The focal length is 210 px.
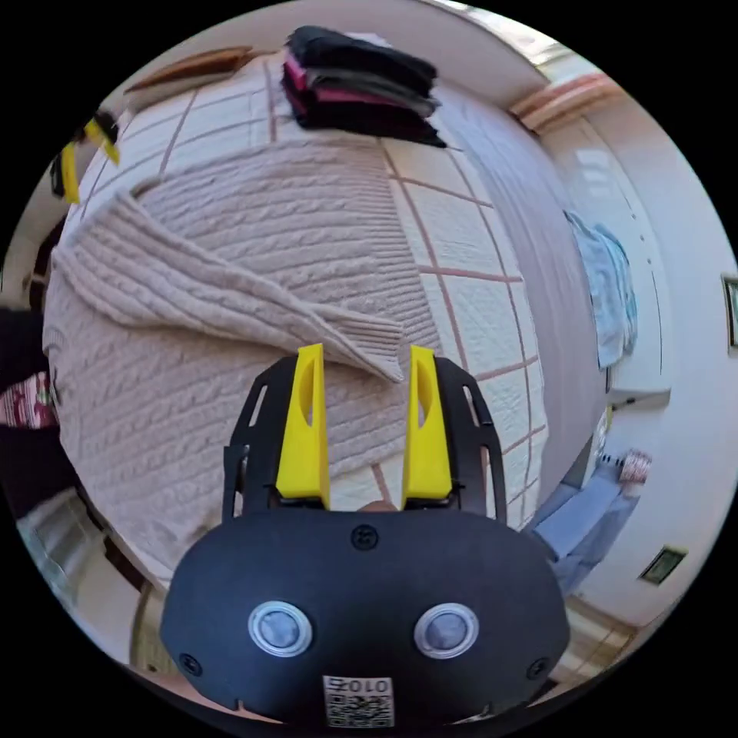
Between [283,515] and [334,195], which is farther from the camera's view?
[334,195]

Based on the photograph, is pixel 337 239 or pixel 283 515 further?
pixel 337 239

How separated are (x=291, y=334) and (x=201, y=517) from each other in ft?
0.750

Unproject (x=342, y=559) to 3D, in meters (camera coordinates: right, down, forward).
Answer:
(-0.006, 0.044, 0.040)

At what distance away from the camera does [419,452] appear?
71 millimetres

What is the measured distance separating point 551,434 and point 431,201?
60.0 cm

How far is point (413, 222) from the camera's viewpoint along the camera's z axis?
26.3cm

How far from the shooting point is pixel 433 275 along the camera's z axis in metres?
0.272

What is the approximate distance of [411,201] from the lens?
0.264 meters

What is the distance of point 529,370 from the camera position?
36.2 cm

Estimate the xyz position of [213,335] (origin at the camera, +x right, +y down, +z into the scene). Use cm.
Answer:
(-14.9, -3.7, 17.6)

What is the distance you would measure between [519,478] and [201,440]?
55.3 centimetres

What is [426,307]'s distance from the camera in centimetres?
26.4

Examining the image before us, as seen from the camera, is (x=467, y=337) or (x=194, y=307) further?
(x=467, y=337)

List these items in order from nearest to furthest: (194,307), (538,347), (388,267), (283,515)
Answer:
(283,515) → (194,307) → (388,267) → (538,347)

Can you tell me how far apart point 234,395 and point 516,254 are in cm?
58.4

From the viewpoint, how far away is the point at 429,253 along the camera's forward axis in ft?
0.889

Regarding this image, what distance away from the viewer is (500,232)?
34.7cm

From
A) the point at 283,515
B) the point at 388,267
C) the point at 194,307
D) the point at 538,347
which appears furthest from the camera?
the point at 538,347

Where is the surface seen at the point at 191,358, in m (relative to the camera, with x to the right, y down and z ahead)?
(-0.170, -0.015, 0.168)

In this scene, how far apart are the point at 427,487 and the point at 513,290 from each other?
17.34 inches

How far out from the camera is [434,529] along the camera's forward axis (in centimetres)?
4.5

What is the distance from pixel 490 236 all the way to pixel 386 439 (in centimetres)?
42.2
